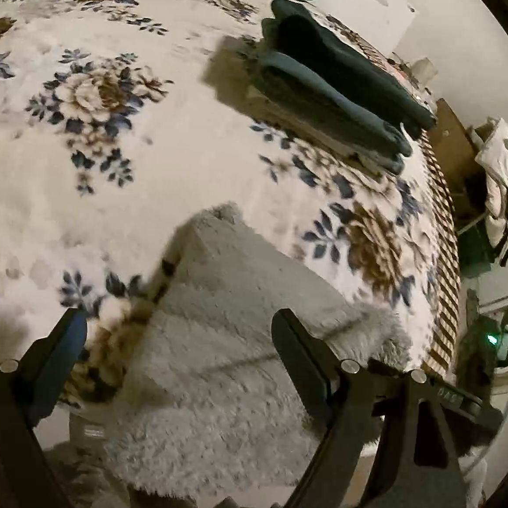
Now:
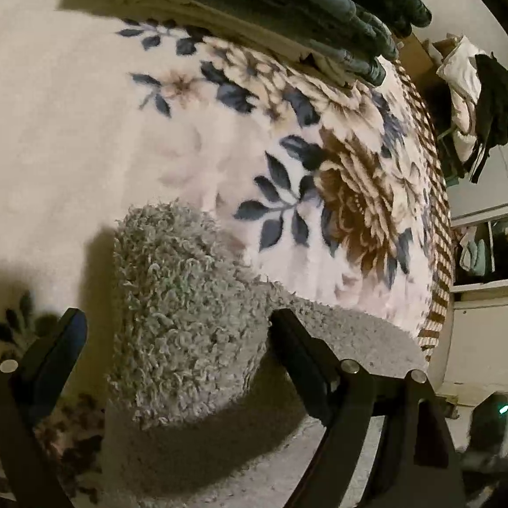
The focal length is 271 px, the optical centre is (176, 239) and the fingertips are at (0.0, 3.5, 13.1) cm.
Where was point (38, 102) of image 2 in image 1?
[211, 158]
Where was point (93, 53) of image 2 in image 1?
[238, 136]
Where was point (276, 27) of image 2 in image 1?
[334, 135]
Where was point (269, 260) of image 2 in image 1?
[317, 265]
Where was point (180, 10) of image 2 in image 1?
[282, 116]
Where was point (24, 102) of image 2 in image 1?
[204, 154]
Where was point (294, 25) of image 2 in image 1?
[345, 134]
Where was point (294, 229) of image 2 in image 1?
[332, 253]
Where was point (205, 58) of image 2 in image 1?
[294, 152]
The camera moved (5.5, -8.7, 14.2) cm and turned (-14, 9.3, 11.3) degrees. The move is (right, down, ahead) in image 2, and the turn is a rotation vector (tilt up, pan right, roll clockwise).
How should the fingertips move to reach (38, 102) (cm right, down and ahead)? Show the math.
Same point in image 1: (211, 158)
Lens distortion: too large to triangulate
Depth by eye: about 13.9 cm
Right of the camera: about -8.7 cm
Down from the camera: about -8.6 cm
From the fingertips = (right, down, depth) - fingertips = (-8.7, -8.6, 13.9) - (0.0, 3.5, 13.1) = (-8.7, -12.1, 0.8) cm
Would the fingertips close on that exact spot? no
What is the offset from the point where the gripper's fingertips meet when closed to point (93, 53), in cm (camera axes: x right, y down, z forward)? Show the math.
Same point in image 1: (238, 136)
Lens distortion: too large to triangulate
Depth by eye: about 15.3 cm
Right of the camera: about -5.9 cm
Down from the camera: about -13.2 cm
From the fingertips = (right, down, depth) - fingertips = (-5.9, -13.2, 15.3) - (0.0, 3.5, 13.1) = (-5.9, -16.7, 2.2) cm
Would the fingertips close on that exact spot? no
